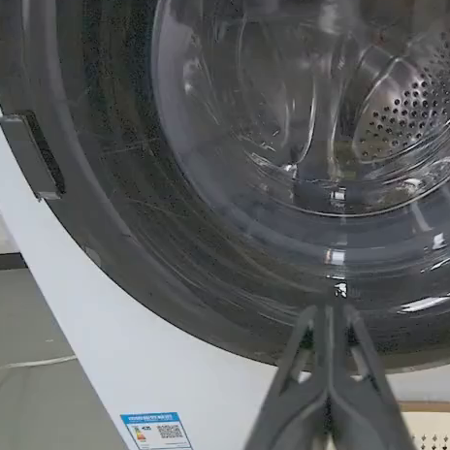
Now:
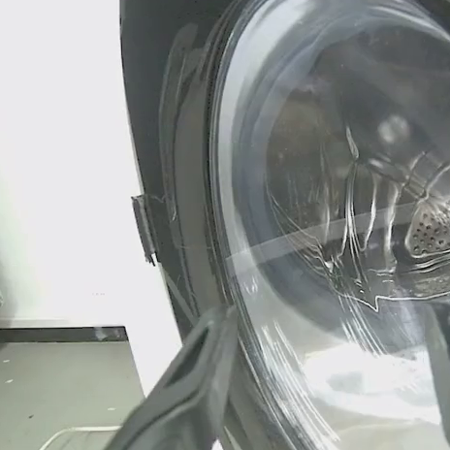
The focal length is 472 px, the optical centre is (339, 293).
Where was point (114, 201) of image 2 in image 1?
out of view
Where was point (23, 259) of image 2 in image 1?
out of view
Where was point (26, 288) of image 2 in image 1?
out of view
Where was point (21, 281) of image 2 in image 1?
out of view
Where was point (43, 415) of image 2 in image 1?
out of view
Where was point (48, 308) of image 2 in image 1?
out of view
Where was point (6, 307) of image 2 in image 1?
out of view
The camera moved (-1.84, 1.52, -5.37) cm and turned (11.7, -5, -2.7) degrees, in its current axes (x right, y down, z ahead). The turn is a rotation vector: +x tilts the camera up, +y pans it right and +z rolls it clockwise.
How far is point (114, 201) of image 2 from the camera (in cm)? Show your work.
Match in image 1: out of view, so can't triangulate
Estimated depth ≈ 42.1 cm
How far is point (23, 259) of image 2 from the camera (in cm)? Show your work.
Match in image 1: out of view, so can't triangulate
Estimated depth ≈ 109.6 cm
